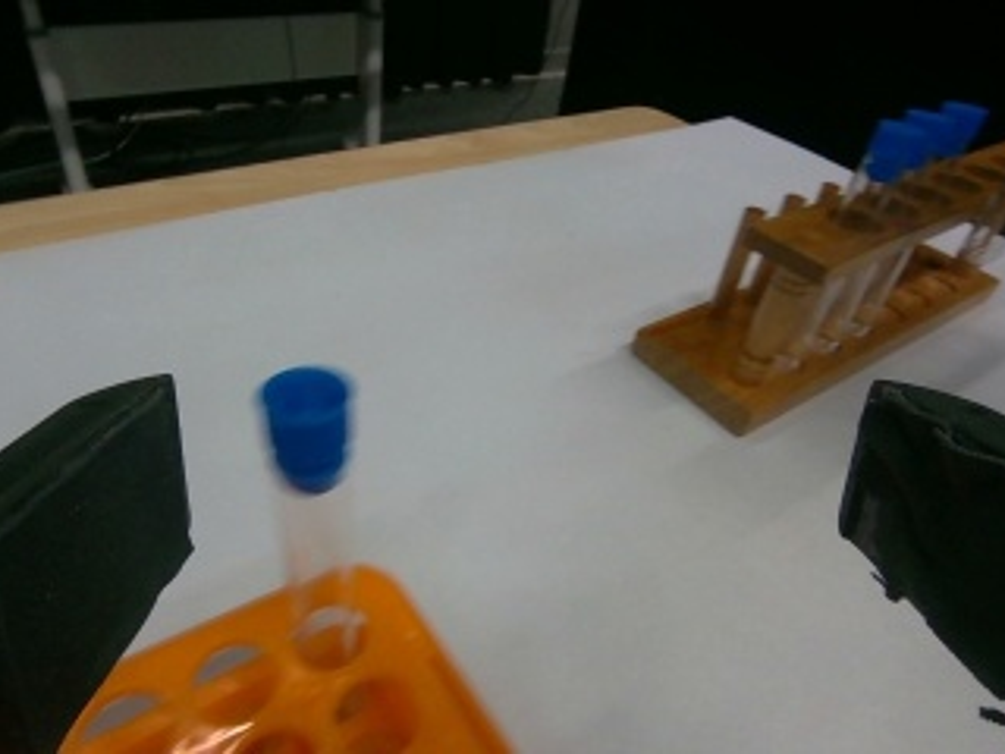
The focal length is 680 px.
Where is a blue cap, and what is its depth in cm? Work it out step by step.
Location: (303, 394)
Edge pixels: (306, 369), (306, 491)
Size in the image = 491 − 369 = 122 px
Actual size ≈ 2.2 cm
Distance from the camera = focal length × actual size / size in the image = 680 × 2.2 / 122 = 12.3 cm
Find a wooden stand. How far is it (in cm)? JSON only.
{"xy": [793, 328], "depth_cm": 28.1}
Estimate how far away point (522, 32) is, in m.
2.500
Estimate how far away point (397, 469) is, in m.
0.263
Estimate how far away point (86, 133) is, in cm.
189.7
